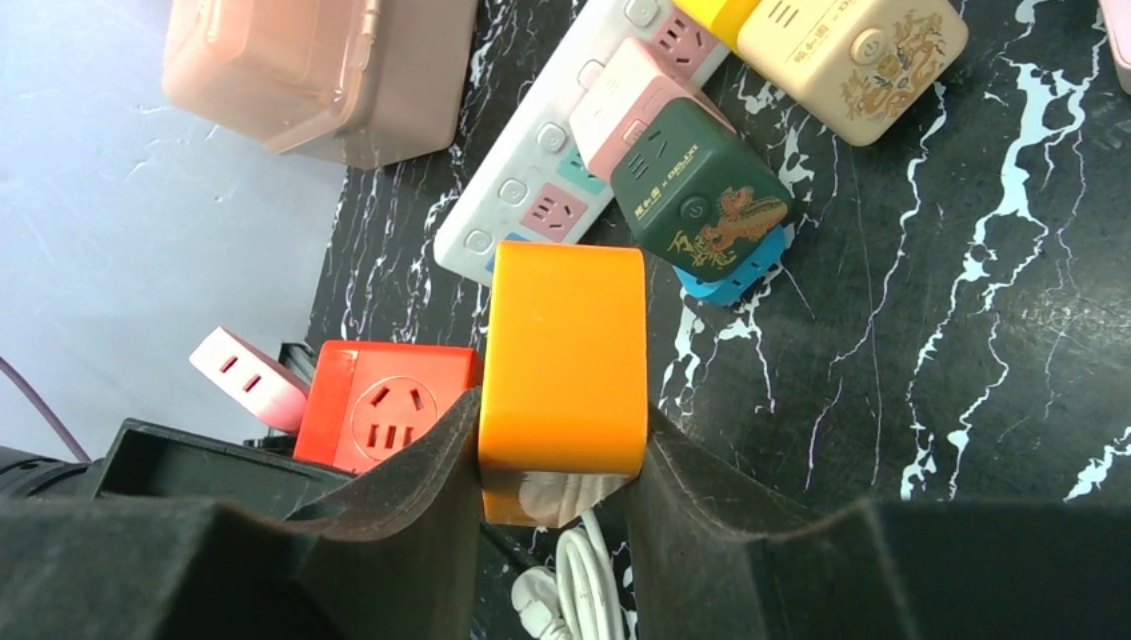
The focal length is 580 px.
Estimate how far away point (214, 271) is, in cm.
70.9
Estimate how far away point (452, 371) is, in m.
0.210
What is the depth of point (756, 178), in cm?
24.3
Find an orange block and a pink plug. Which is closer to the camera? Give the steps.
Orange block: pixel (563, 419), depth ≈ 10.7 cm
Pink plug: pixel (252, 379), depth ≈ 19.8 cm
Compare the depths: 10.7 < 19.8
Answer: orange block
